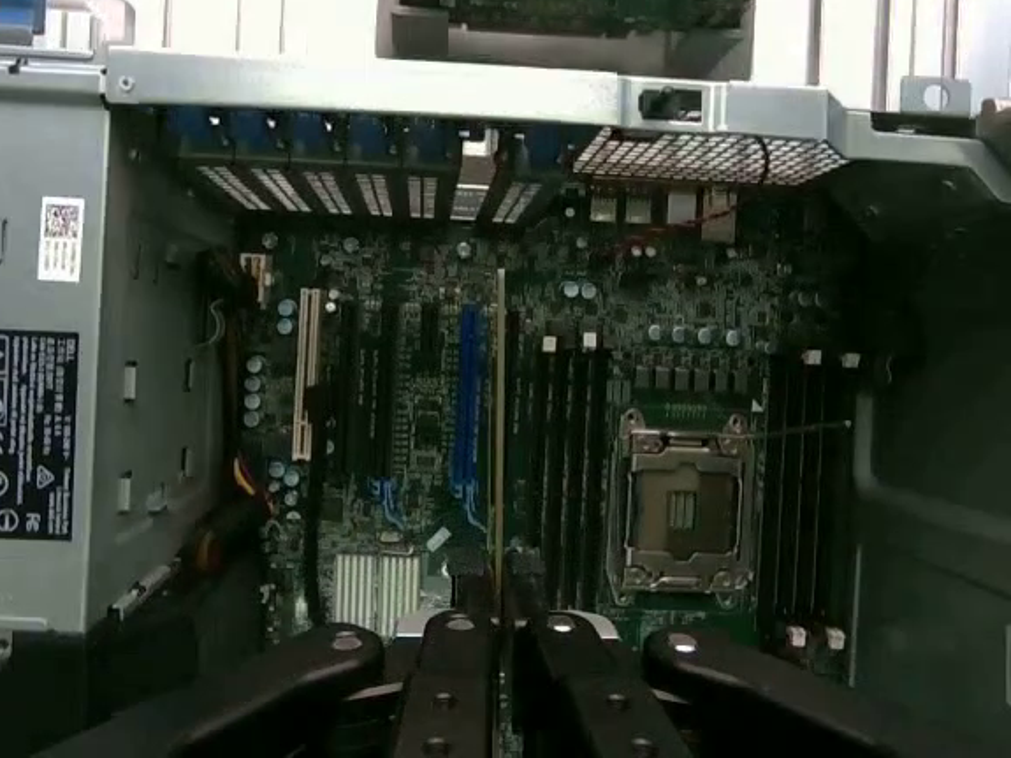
Can the hand, opened 16 centimetres, get around the CPU socket? (Y/N)
Answer:
Y
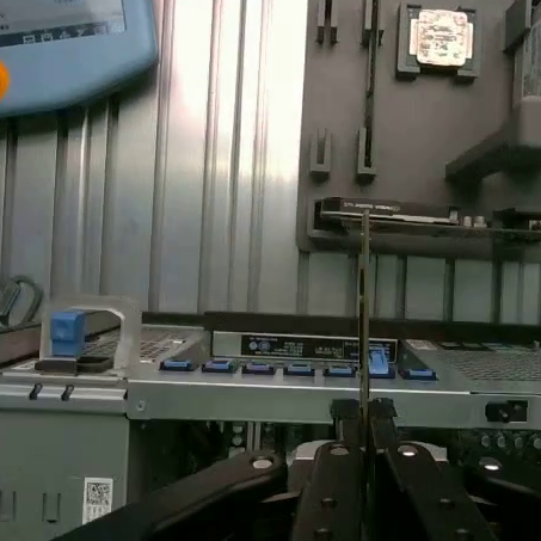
Can the hand, opened 2 centimetres, get around the square silver processor at pixel (443,30)? (Y/N)
Answer:
N
